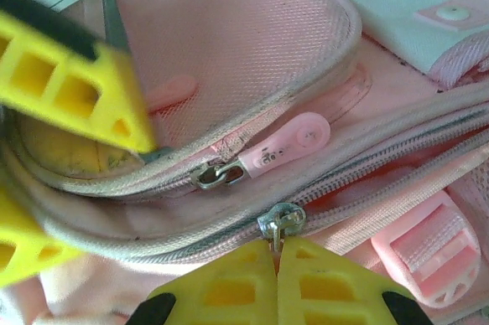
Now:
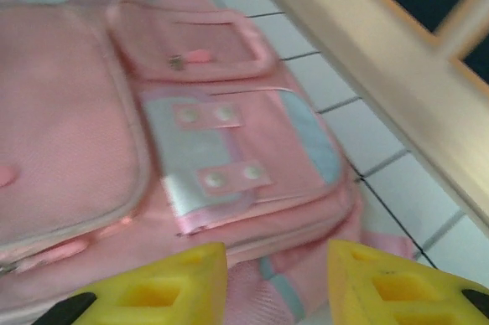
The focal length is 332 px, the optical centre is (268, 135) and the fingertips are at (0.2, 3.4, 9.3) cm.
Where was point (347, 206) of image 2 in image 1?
out of view
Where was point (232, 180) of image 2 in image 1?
[480, 7]
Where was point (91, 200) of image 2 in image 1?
[298, 55]
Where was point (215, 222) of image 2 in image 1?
out of view
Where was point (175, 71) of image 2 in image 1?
out of view
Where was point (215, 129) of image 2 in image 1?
out of view
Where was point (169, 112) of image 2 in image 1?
out of view
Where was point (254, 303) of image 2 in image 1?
out of view
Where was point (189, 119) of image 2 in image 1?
out of view
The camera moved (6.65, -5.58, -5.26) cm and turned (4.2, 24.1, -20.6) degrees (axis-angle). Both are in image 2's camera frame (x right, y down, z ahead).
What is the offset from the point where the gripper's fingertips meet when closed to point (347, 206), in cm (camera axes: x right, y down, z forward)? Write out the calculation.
Same point in image 1: out of view, so can't triangulate
Estimated depth ~ 29.8 cm
Right of the camera = (x - centre x) * depth / focal length = (347 - 268) * 29.8 / 332 = 7.1 cm
Down from the camera = (y - centre y) * depth / focal length = (206 - 135) * 29.8 / 332 = 6.4 cm
Offset = (right, down, depth) - fingertips = (7.1, 6.4, 29.8) - (0.2, 3.4, 9.3) = (6.9, 3.0, 20.5) cm
If I closed now, would that point be between the fingertips? no
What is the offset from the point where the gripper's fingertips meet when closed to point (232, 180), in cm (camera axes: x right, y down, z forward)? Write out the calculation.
Same point in image 1: (480, 7)
Lens distortion: small
With the camera's turn undone = (480, 7) rotated by (-4.2, -24.1, 20.6) degrees = (338, 98)
Shift in x = 338 - 232 = 106 px
Pixels from centre = 338 - 268 = 70 px
Depth = (focal length * move right - pixels from centre * move ahead) / shift = (332 * 6.65 - 70 * (-5.26)) / 106 = (2207.8 - (-368.2)) / 106 = 2576 / 106 = 24.3 cm
Right of the camera = (x - centre x) * depth / focal length = (232 - 268) * 24.3 / 332 = -2.6 cm
Down from the camera = (y - centre y) * depth / focal length = (180 - 135) * 24.3 / 332 = 3.3 cm
Offset = (right, down, depth) - fingertips = (-2.6, 3.3, 24.3) - (0.2, 3.4, 9.3) = (-2.8, -0.1, 15.0) cm
If I closed now, would that point be between the fingertips? no
